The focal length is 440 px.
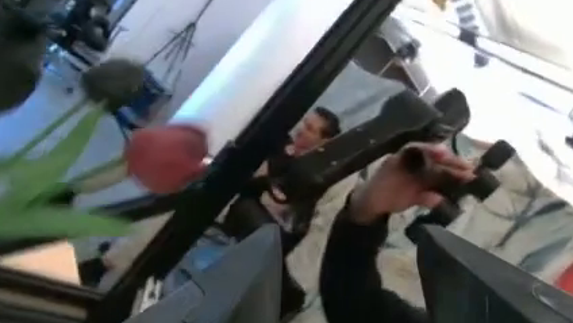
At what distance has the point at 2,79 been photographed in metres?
0.161

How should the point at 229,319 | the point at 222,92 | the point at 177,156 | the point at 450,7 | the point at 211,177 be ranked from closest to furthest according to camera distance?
the point at 229,319 → the point at 177,156 → the point at 211,177 → the point at 450,7 → the point at 222,92

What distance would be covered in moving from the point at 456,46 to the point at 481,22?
0.341m

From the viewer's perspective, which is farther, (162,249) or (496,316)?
(162,249)

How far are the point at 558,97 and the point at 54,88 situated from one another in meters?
4.040

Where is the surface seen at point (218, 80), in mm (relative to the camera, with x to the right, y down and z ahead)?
(-639, -763, 4190)

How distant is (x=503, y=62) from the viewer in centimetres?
354.2

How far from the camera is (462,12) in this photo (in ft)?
11.135

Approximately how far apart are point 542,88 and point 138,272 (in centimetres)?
375.2

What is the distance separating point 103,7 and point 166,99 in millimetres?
3001

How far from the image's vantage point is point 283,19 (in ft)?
13.681

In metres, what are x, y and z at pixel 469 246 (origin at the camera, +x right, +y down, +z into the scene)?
(0.038, 0.018, 0.088)

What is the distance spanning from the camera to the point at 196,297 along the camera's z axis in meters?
0.069

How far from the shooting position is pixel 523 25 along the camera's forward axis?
3.417 meters

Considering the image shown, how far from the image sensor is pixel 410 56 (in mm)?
4404

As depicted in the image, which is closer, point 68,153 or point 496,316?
point 496,316

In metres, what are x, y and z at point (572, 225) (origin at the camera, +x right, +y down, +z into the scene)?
(2.100, 0.467, 3.076)

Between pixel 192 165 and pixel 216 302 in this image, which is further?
pixel 192 165

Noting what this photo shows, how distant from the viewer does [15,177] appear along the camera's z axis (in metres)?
0.236

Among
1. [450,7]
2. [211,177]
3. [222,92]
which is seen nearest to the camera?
[211,177]

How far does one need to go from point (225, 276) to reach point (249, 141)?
0.426m

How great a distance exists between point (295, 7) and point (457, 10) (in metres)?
1.517

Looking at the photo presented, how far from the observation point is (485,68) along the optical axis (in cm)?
369.7
